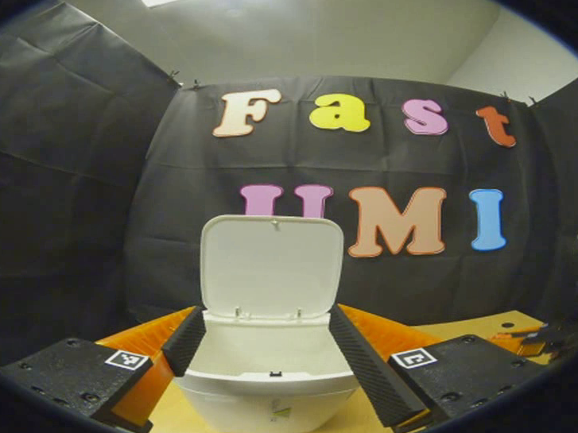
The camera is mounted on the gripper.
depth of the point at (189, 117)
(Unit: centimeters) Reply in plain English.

Measured from the camera, the point at (189, 117) is 103.6 centimeters away.

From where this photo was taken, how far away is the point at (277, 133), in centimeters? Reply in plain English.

The depth of the point at (277, 133) is 98.3 centimeters.

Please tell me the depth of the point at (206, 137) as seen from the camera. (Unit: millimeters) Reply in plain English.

The point at (206, 137) sits 1003 millimeters from the camera.

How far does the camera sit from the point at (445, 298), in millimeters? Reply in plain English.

Looking through the camera, the point at (445, 298) is about 798 millimeters away.

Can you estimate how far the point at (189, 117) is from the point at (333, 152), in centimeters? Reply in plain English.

The distance separating the point at (333, 152) and the point at (189, 117) is roughly 69.8 centimeters.

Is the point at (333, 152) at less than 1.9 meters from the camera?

Yes.

